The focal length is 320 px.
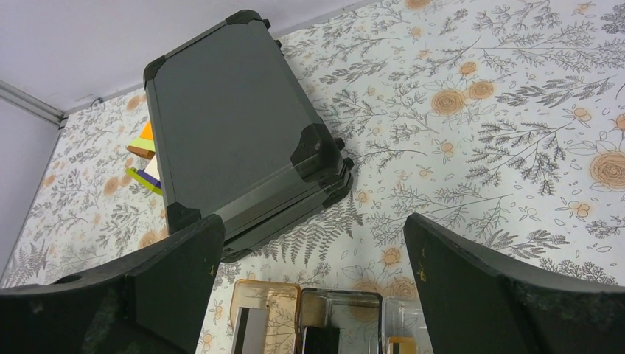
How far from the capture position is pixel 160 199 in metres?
0.54

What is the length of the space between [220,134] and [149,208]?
0.26 m

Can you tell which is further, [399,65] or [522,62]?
[399,65]

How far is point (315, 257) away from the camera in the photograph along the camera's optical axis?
393 mm

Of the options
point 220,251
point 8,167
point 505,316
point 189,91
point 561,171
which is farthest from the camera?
point 8,167

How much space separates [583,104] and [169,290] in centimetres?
43.2

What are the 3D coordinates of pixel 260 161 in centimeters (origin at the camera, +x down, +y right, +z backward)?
(-2.0, -6.0, -34.8)

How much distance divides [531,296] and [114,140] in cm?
77.6

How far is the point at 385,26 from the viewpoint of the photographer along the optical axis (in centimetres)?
50.1

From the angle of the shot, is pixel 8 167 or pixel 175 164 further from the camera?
pixel 8 167

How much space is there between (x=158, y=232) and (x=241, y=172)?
0.836 ft

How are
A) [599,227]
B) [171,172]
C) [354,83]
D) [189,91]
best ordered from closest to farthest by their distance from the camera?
[599,227], [171,172], [189,91], [354,83]

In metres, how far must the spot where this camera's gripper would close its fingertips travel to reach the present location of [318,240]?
0.26

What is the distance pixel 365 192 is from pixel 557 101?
0.24m

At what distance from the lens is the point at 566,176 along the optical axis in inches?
12.67

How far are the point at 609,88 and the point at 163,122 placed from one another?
20.96 inches

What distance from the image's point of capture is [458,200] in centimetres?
35.4

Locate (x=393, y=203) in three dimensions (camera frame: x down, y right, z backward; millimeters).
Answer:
(28, 93, -382)

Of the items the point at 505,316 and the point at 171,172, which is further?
the point at 171,172

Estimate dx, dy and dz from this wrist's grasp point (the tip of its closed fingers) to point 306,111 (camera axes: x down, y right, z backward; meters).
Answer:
(-0.096, -0.010, -0.211)

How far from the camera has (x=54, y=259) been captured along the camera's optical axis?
0.59 metres

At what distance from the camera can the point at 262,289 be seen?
344 mm

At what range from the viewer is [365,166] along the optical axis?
16.38 inches

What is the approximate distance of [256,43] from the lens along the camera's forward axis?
446 mm

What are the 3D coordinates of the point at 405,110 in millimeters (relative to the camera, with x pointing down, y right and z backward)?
(-94, 120, -425)

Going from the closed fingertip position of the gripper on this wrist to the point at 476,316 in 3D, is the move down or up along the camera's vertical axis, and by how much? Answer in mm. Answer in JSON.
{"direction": "down", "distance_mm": 18}

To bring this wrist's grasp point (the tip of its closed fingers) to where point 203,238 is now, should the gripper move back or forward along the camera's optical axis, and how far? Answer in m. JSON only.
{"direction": "back", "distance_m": 0.028}
